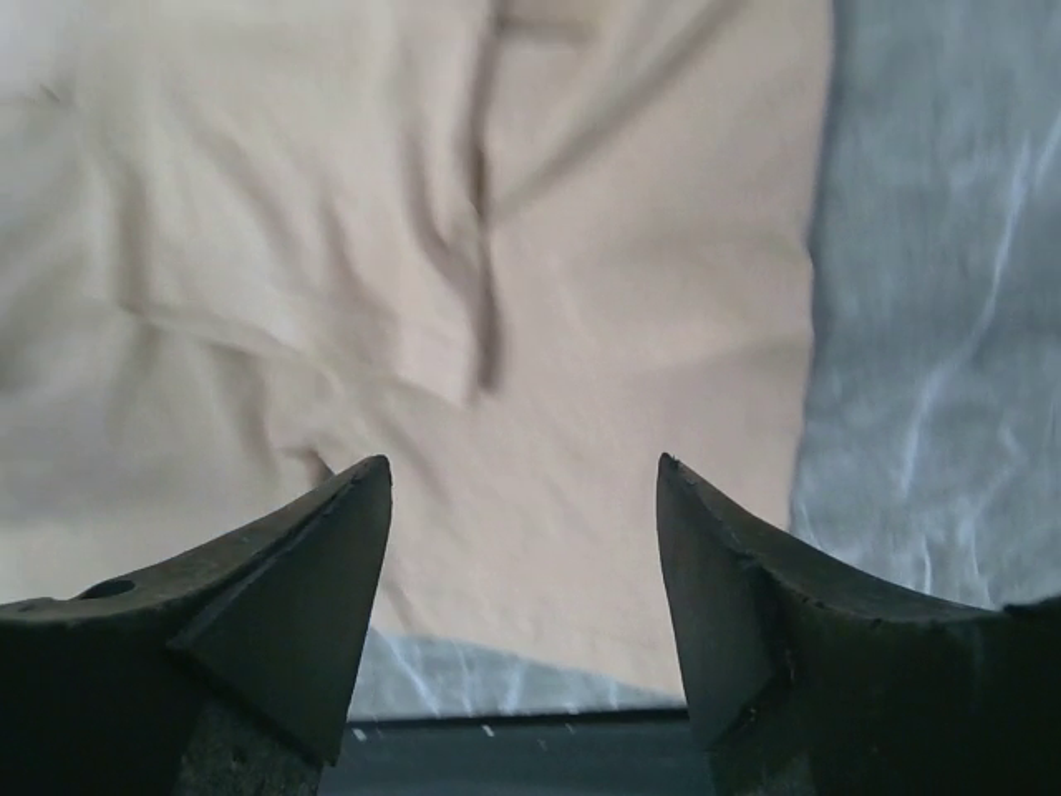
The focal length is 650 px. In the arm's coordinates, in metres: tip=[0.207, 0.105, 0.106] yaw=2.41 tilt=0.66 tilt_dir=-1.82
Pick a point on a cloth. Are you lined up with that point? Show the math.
Cloth: pixel (458, 239)
Where the gripper would land if lowered vertically: (621, 372)
Error right in the image ≈ -0.063 m
Error up in the image ≈ 0.046 m
Image right, in the arm's axes = (cos(yaw), sin(yaw)) = (cos(2.41), sin(2.41)) = (-0.744, 0.668)
Image up, in the arm's axes = (-sin(yaw), cos(yaw)) = (-0.668, -0.744)
Move = error right × image right + error up × image up = -0.063 × (-0.744, 0.668) + 0.046 × (-0.668, -0.744) = (0.016, -0.076) m
Target = tip + move = (0.207, 0.105) + (0.016, -0.076) = (0.223, 0.029) m
Distance to move = √(0.016² + (-0.076)²) = 0.078 m
Lined up (within 0.02 m)? 0.078 ≥ 0.02, so no
